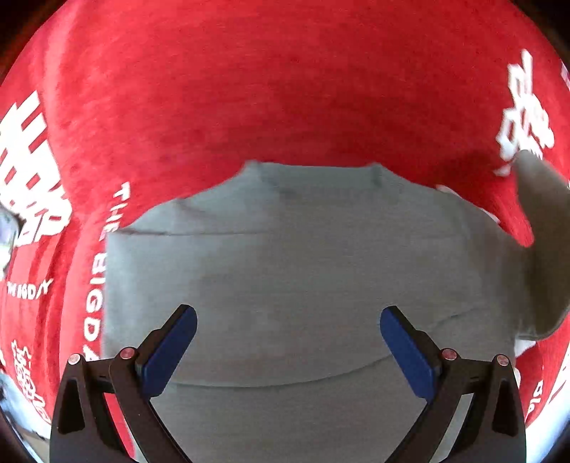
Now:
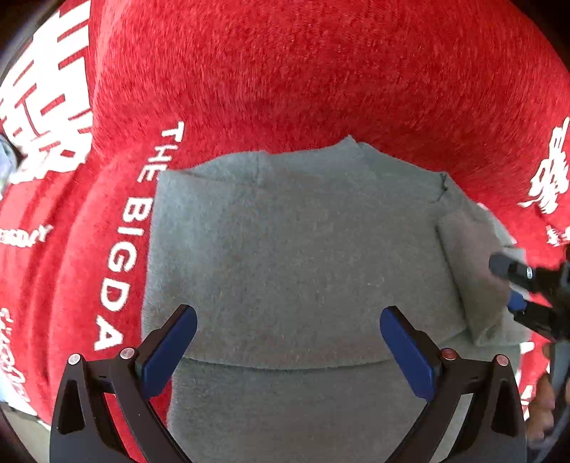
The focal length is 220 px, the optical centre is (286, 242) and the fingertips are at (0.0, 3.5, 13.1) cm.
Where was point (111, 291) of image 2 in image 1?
[90, 326]
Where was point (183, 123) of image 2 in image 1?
[127, 183]
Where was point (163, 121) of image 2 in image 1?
[113, 185]
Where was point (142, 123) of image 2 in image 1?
[99, 189]
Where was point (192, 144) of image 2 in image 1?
[134, 201]
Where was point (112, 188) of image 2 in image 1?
[86, 246]
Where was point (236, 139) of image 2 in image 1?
[165, 189]
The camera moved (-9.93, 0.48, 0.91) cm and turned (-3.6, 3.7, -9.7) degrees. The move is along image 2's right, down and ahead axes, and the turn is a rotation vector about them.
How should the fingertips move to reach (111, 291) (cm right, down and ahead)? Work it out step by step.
In image 1: (90, 326)
Lens distortion: too large to triangulate
Estimated depth ≈ 14.5 cm
Right of the camera ≈ -15.4 cm
Down from the camera ≈ 4.3 cm
Offset = (right, down, depth) - fingertips = (-15.4, 4.3, 14.5) - (0.0, 3.5, 13.1) = (-15.4, 0.8, 1.4) cm
Between the fingers? no
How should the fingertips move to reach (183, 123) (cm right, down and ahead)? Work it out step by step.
In image 1: (127, 183)
Lens distortion: too large to triangulate
Estimated depth ≈ 21.2 cm
Right of the camera ≈ -12.3 cm
Down from the camera ≈ -14.2 cm
Offset = (right, down, depth) - fingertips = (-12.3, -14.2, 21.2) - (0.0, 3.5, 13.1) = (-12.3, -17.7, 8.1) cm
Between the fingers? no
